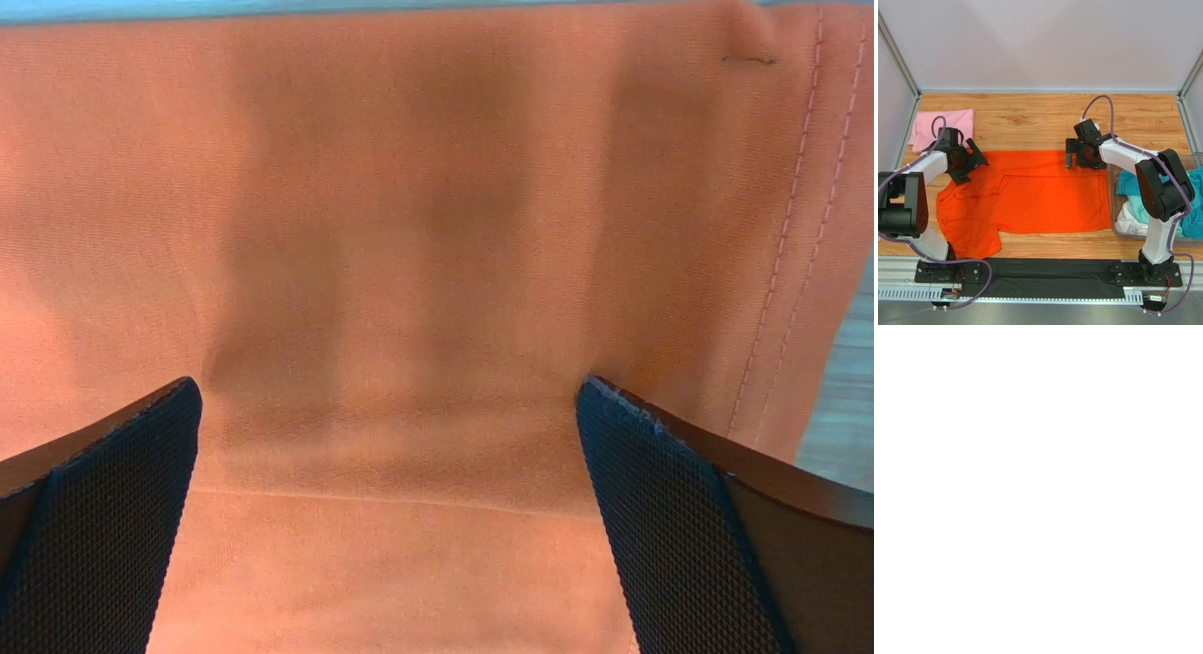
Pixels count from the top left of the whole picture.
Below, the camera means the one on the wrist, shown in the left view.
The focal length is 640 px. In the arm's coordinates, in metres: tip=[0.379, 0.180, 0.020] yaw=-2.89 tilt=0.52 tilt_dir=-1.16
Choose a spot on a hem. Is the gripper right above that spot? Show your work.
Hem: pixel (809, 199)
Going straight down, the gripper lands at: (395, 376)
Error right in the picture ~ 0.085 m
Error up in the picture ~ 0.045 m
Picture right, in the arm's axes = (cos(yaw), sin(yaw)) = (cos(-2.89), sin(-2.89)) = (-0.969, -0.249)
Picture up, in the arm's axes = (-sin(yaw), cos(yaw)) = (0.249, -0.969)
Move = error right * picture right + error up * picture up = 0.085 * (-0.969, -0.249) + 0.045 * (0.249, -0.969) = (-0.071, -0.065) m
Goal = tip + move = (0.379, 0.180) + (-0.071, -0.065) = (0.308, 0.115) m
Distance to move = sqrt((-0.071)**2 + (-0.065)**2) = 0.096 m
Lined up (within 0.02 m)? 0.096 >= 0.02, so no
